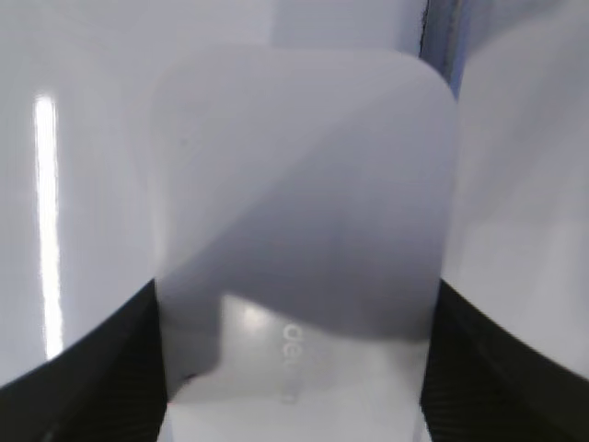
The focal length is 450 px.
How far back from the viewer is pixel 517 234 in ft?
0.666

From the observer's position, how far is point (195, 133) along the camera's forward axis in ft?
0.290

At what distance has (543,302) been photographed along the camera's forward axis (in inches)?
8.25

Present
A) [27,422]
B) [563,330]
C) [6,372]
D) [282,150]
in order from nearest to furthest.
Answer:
[27,422] → [282,150] → [563,330] → [6,372]

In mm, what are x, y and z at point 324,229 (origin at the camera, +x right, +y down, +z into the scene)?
(6, 5, 94)

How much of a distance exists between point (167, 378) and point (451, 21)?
163 millimetres

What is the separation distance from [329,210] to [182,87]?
0.037m

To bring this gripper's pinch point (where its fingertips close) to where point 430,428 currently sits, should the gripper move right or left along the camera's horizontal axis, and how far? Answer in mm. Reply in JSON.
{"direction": "right", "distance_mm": 31}

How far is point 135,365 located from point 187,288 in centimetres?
1.8

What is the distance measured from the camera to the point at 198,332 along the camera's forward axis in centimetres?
10.0

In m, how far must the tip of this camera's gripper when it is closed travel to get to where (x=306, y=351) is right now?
0.022

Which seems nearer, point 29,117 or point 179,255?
point 179,255

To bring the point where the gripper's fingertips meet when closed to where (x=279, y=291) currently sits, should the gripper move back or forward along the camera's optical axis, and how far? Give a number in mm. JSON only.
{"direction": "back", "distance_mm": 24}

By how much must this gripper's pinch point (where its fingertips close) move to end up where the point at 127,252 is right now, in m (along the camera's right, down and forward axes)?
(-0.081, -0.002, 0.099)

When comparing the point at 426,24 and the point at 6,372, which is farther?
the point at 6,372

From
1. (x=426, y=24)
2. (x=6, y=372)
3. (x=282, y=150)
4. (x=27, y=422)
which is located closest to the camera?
(x=27, y=422)

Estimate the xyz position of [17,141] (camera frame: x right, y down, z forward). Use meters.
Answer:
(-0.130, -0.029, 0.212)

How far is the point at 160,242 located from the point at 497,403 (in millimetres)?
68

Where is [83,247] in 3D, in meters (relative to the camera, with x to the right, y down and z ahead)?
(-0.104, 0.021, 0.221)

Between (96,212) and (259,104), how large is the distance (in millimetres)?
158

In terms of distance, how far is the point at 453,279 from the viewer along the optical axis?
211mm

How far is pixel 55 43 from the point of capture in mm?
199

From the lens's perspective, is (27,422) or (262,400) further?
(262,400)

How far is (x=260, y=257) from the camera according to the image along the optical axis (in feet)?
0.312

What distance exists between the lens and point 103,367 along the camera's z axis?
0.076 metres

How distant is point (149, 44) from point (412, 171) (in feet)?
0.488

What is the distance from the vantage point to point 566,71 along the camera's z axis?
186 mm
